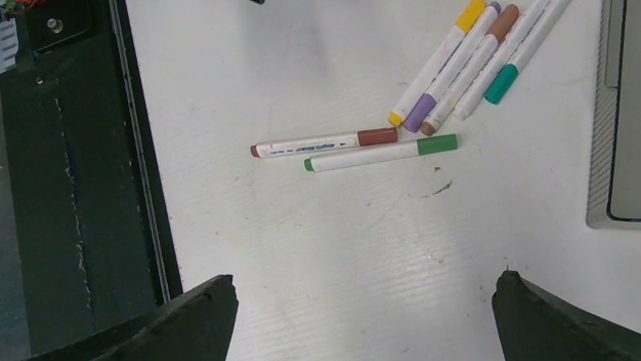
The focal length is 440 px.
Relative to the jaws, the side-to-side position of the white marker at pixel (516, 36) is 11.6 cm to the right.
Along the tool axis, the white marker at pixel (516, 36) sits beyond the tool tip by 25.3 cm.
